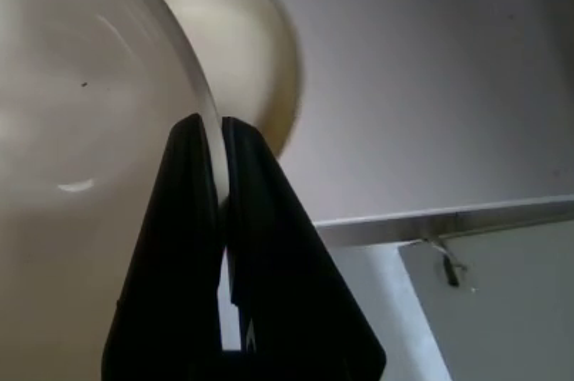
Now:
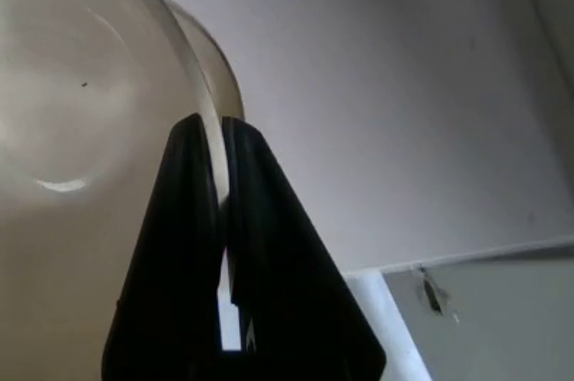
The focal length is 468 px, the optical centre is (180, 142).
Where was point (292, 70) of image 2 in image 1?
[344, 24]
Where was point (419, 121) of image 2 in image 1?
[459, 73]
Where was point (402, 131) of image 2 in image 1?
[443, 81]
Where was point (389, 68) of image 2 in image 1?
[434, 26]
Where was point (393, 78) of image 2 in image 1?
[437, 35]
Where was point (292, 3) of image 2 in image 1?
out of view
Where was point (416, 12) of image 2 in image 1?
out of view
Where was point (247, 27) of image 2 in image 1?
out of view
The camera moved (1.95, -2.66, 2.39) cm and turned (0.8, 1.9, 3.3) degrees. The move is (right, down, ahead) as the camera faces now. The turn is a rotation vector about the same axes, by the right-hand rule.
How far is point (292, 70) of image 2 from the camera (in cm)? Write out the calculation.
Match in image 1: (344, 24)
Lens distortion: small
Corrected for the turn = (344, 24) rotated by (-0.8, -1.9, -3.3) degrees = (319, 23)
Parallax in y = 23 - 70 = -47 px
Pixels from centre = 23 - 142 = -119 px
Depth = (focal length × move down - pixels from centre × move ahead) / parallax = (468 × (-2.66) - (-119) × 2.39) / (-47) = (-1244.88 - (-284.41)) / (-47) = -960.47 / (-47) = 20.4 cm
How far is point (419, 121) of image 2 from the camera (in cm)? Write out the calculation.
Match in image 1: (459, 73)
Lens distortion: small
Corrected for the turn = (459, 73) rotated by (-0.8, -1.9, -3.3) degrees = (434, 66)
Parallax in y = 66 - 121 = -55 px
Pixels from centre = 66 - 142 = -76 px
Depth = (focal length × move down - pixels from centre × move ahead) / parallax = (468 × (-2.66) - (-76) × 2.39) / (-55) = (-1244.88 - (-181.64)) / (-55) = -1063.24 / (-55) = 19.3 cm
